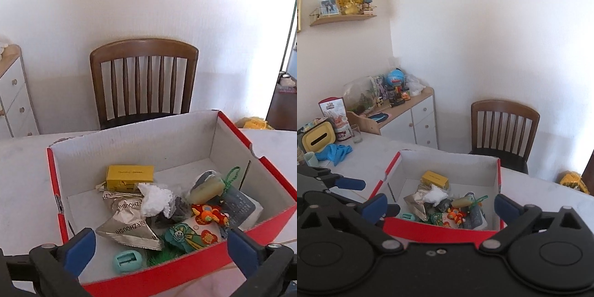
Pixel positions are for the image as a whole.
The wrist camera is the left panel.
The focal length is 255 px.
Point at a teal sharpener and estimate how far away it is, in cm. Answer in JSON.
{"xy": [127, 260], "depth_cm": 31.6}
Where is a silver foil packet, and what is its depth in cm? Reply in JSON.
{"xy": [127, 228], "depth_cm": 32.6}
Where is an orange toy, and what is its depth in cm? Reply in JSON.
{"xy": [208, 213], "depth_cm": 32.6}
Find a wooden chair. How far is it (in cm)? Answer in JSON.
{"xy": [149, 80], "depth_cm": 109.2}
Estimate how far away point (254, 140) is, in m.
0.540
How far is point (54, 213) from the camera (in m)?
0.378
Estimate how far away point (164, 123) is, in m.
0.389
